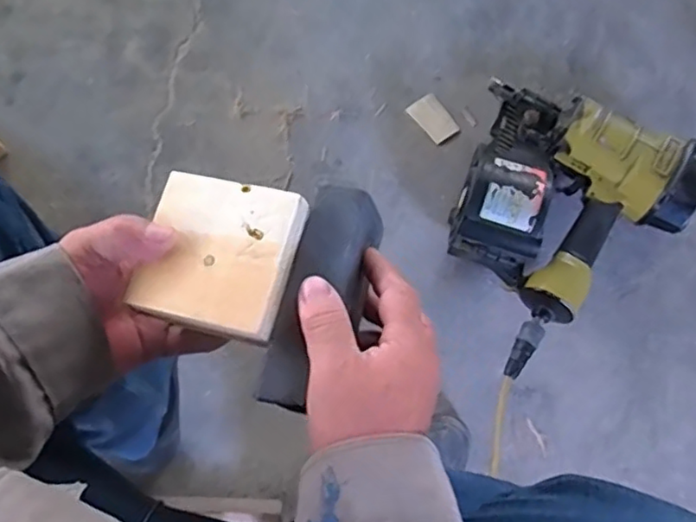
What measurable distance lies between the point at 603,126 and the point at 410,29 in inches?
13.13

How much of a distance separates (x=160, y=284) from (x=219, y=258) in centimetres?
4.0

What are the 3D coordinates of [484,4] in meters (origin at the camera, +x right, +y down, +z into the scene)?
(0.213, -0.400, 0.975)

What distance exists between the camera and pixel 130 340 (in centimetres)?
43.9

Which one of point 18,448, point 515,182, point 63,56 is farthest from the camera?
point 63,56

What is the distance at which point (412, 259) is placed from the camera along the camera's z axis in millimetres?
855

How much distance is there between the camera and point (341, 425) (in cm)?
33.5

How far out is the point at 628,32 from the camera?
3.180ft

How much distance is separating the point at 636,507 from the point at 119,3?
3.164 ft

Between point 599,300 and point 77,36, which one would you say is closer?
point 599,300

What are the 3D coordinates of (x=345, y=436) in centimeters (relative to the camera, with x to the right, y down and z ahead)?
(-0.1, 9.3, 33.2)

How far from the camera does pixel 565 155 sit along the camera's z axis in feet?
2.702

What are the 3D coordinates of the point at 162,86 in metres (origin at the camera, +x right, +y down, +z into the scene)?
(-0.269, -0.253, 0.918)

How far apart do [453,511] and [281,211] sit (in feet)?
0.650

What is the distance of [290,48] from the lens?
93.9 centimetres

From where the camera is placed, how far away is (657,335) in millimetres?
834

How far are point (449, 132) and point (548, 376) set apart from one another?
36.7 centimetres

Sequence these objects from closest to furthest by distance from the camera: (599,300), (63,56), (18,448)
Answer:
1. (18,448)
2. (599,300)
3. (63,56)

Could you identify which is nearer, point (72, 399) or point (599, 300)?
point (72, 399)

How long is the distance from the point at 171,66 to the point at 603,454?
2.636ft

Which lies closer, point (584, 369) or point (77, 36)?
point (584, 369)

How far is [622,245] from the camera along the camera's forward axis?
2.804 ft

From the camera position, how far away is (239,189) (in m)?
0.398
